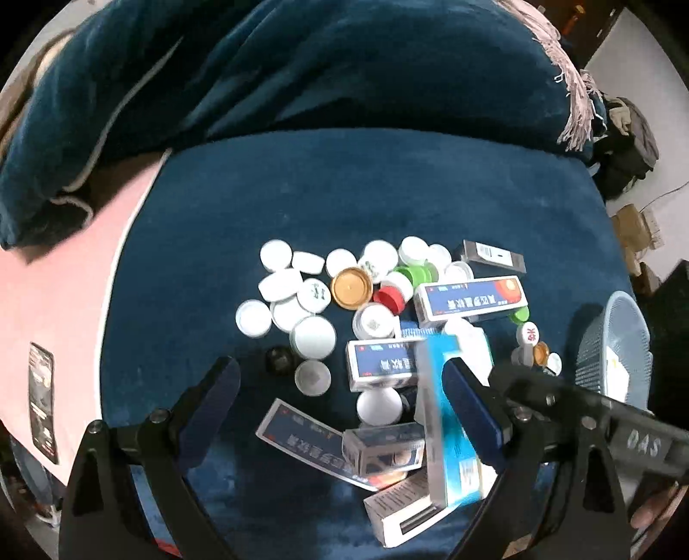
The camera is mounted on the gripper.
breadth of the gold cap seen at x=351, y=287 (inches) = 1.6
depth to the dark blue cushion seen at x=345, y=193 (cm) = 31.1
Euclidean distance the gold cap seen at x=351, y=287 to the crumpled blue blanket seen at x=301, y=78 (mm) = 283
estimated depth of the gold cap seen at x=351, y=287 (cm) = 25.3
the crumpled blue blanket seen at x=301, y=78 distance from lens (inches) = 10.6
